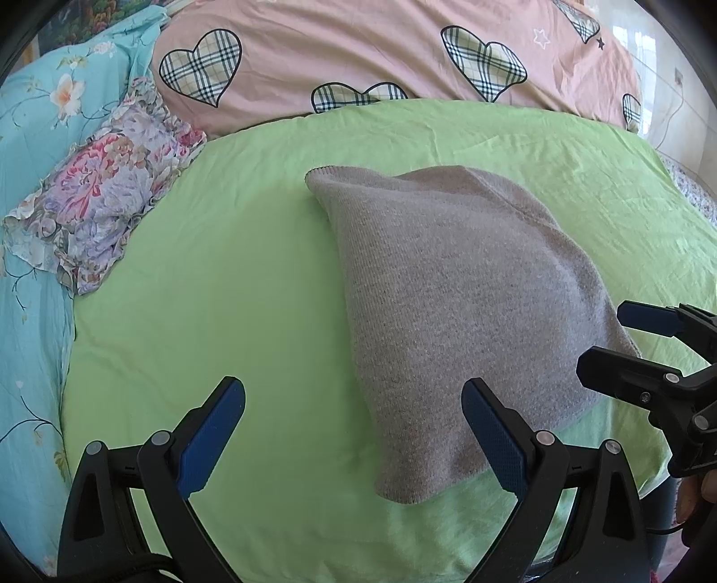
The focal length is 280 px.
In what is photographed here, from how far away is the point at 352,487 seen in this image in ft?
0.483

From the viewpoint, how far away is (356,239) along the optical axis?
193 millimetres

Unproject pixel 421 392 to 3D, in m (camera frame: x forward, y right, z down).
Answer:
(0.138, 0.036, 0.048)

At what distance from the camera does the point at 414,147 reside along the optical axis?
0.385 meters

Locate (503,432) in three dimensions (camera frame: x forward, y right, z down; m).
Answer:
(0.074, 0.050, 0.043)

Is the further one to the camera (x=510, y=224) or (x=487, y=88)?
(x=487, y=88)

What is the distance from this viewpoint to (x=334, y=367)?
19.8 cm

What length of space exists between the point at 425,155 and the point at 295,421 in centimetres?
39.5

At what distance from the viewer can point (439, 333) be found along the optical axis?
151 mm

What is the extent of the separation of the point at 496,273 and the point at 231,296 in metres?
0.232

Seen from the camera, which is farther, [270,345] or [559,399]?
[270,345]

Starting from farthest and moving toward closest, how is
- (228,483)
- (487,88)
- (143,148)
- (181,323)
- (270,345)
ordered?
(487,88) → (143,148) → (181,323) → (270,345) → (228,483)

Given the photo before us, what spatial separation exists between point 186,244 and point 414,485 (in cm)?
37.2

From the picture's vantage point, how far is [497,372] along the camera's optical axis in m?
0.143

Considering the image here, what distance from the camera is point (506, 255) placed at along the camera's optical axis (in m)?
0.177

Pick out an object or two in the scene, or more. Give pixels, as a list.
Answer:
- small floral ruffled pillow (103, 193)

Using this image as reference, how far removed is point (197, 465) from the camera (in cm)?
6.5

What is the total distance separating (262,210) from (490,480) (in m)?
0.369
